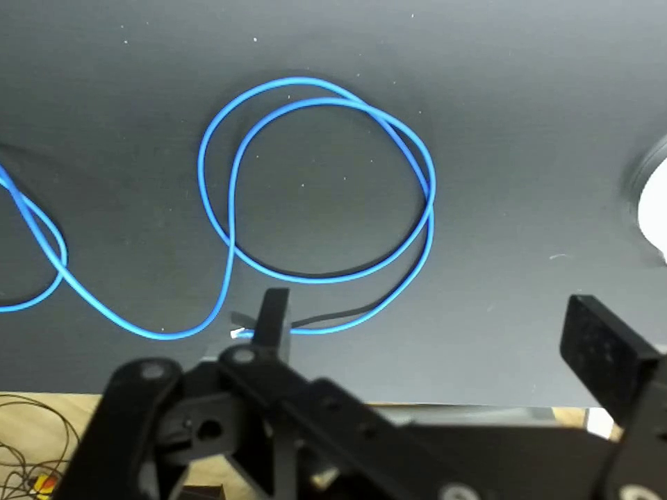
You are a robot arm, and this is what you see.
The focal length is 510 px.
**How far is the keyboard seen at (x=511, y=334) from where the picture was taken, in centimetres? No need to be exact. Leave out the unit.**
can't see any keyboard

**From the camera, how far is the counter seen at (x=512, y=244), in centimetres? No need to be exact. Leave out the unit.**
59

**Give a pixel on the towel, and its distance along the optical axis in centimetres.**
towel not visible

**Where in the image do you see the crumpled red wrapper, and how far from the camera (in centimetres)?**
no crumpled red wrapper in view

